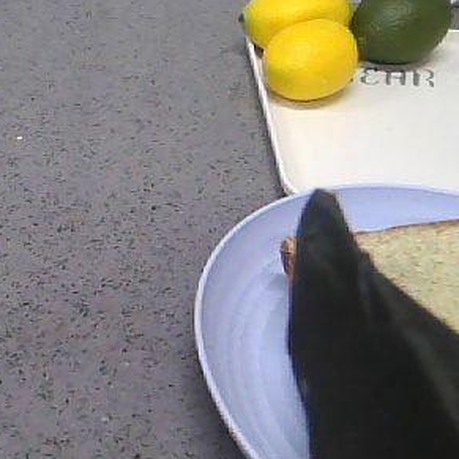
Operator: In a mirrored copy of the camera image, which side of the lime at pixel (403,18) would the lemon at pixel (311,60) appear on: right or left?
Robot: Right
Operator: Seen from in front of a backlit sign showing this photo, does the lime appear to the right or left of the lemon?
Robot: Right
